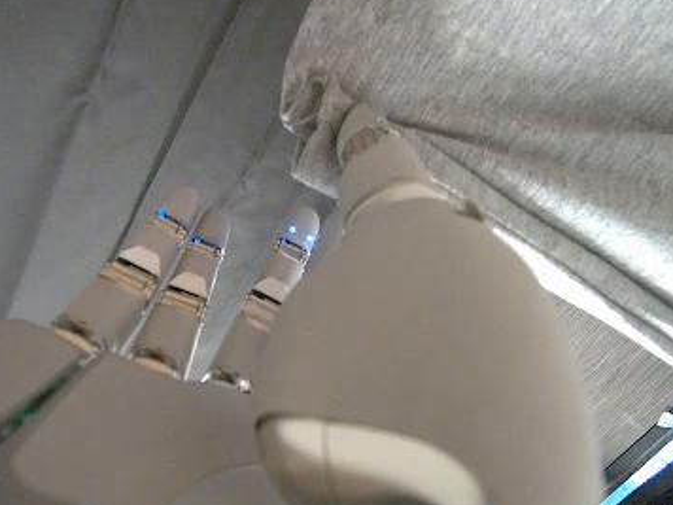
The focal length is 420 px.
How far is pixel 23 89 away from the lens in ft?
1.060

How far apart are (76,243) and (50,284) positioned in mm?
55

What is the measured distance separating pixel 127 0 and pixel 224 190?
19.8cm

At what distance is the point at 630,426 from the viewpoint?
1702mm

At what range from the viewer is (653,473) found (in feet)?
5.306

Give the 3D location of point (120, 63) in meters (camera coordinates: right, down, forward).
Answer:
(-0.198, -0.160, 0.360)

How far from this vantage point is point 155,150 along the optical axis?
0.415m

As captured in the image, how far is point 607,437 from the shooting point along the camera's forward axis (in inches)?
67.65

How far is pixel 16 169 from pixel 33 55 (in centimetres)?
9.5

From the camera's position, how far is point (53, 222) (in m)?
0.382

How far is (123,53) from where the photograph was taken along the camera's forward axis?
359 mm

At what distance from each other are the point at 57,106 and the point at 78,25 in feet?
0.217

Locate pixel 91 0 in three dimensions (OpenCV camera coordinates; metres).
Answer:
(-0.204, -0.194, 0.327)

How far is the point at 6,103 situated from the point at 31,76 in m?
0.030

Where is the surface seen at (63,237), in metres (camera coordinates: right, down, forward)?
(-0.286, -0.015, 0.395)

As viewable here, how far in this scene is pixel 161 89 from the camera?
15.43 inches

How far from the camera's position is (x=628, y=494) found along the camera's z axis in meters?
1.642

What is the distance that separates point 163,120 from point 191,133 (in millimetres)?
33
